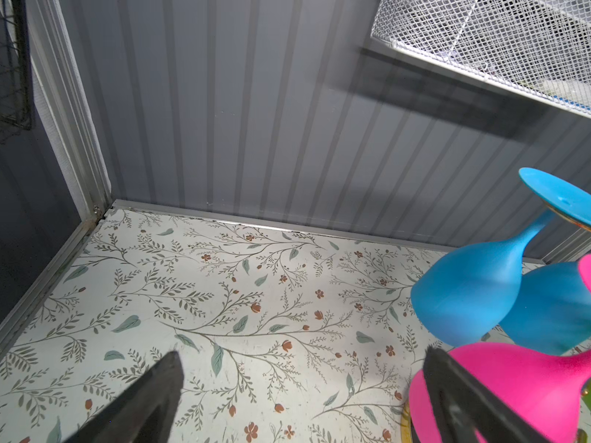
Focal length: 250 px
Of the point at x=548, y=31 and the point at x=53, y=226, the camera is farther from the point at x=53, y=226.
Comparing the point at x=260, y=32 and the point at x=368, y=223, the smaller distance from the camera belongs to the point at x=260, y=32.
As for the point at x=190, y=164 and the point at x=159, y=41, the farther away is the point at x=190, y=164.
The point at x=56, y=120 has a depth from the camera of 39.0 cm.
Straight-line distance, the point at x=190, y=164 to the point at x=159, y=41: 18.7 cm.
